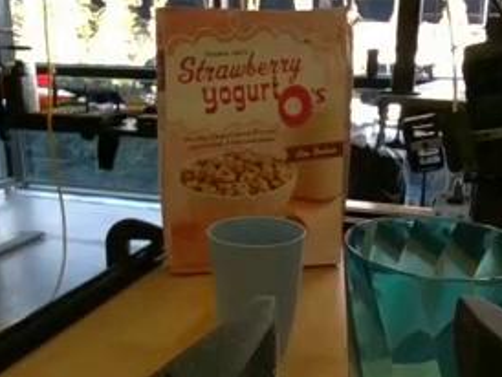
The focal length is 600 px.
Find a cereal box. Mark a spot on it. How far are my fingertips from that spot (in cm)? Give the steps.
Where the fingertips would meet: pixel (364, 318), depth: about 11.0 cm
Cereal box: pixel (253, 64), depth: about 60.4 cm
Forward = object depth - fingertip depth = 60.4 - 11.0 = 49.4 cm
Right of the fingertips: about -6.7 cm
Down from the fingertips: about -17.1 cm
Straight-line distance = sqrt(forward^2 + right^2 + down^2) = sqrt(49.4^2 + (-6.7)^2 + (-17.1)^2) = 52.7 cm
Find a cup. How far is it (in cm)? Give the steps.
Pixel: (244, 280)
Opposite edges: (215, 279), (297, 288)
Span in the image = sqrt((297 - 215)^2 + (288 - 279)^2) = 82 px
Physical span: about 6.3 cm
Depth = focal length * physical span / span in the image = 600 * 6.3 / 82 = 46.1 cm
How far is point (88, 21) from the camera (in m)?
3.569
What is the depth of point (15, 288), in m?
2.596
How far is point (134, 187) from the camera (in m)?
3.555
